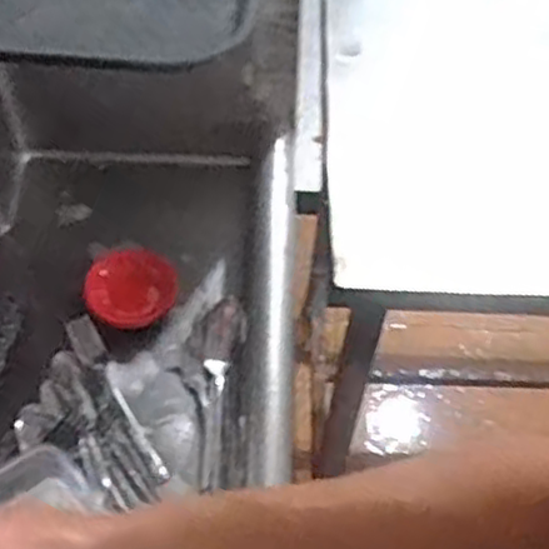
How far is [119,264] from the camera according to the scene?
82.3 cm

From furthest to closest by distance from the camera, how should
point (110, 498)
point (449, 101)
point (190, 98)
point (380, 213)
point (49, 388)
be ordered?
point (380, 213), point (449, 101), point (190, 98), point (49, 388), point (110, 498)

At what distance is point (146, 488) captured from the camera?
28.36 inches

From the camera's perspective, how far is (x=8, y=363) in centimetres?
76.8

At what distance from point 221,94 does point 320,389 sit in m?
0.847

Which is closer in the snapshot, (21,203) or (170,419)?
(170,419)

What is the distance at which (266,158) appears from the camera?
0.925m

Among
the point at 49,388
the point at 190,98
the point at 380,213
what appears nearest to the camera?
the point at 49,388

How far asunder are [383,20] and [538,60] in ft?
0.695

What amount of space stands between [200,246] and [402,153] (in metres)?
0.474

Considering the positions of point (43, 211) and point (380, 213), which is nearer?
point (43, 211)

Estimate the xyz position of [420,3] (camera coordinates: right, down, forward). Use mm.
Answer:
(195, -360, 1204)

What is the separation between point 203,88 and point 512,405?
1.024 metres

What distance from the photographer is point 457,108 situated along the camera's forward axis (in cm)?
126.8

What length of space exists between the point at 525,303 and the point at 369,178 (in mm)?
500

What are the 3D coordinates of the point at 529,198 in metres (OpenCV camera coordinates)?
(0.385, -0.112, 1.337)

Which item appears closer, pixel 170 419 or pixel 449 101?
pixel 170 419

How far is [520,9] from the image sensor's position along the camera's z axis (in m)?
1.197

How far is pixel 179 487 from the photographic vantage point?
2.374 ft

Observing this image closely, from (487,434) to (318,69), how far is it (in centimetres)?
84.6

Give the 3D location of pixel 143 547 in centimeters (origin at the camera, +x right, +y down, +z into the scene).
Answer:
(-6.5, 13.4, 41.0)

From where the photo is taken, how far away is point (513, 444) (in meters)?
1.687

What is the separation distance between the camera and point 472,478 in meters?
1.714
